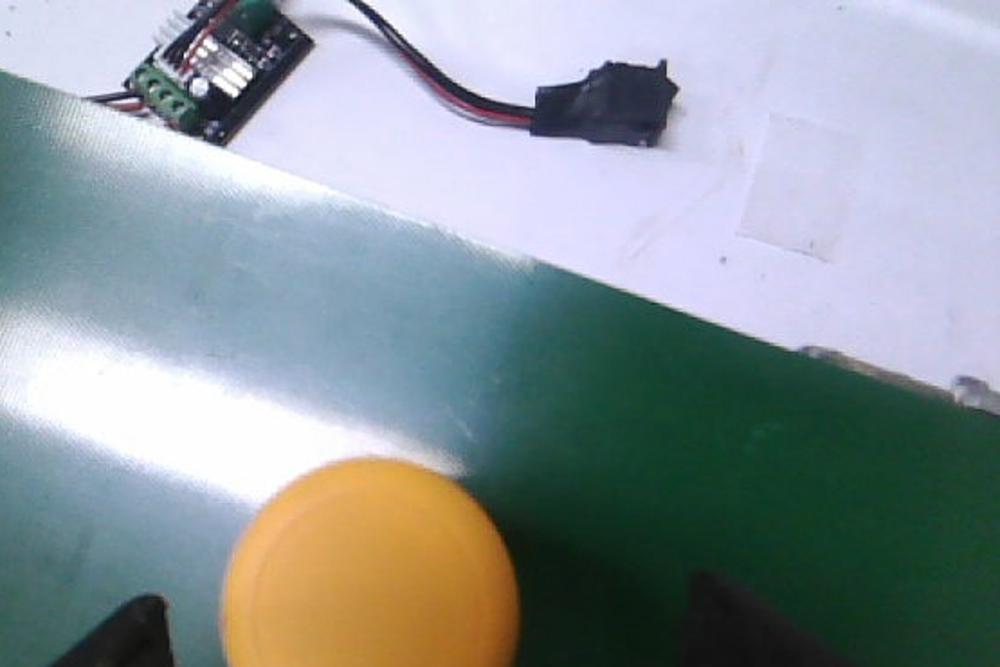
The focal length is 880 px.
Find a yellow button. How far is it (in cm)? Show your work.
Position in the image: (370, 622)
Endpoints: (222, 618), (518, 618)
Size in the image = 518 - 222 = 296 px
True size ≈ 4.1 cm
Distance = focal length * true size / size in the image = 880 * 4.1 / 296 = 12.2 cm
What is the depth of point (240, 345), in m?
0.192
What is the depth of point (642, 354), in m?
0.191
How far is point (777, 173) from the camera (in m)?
0.271
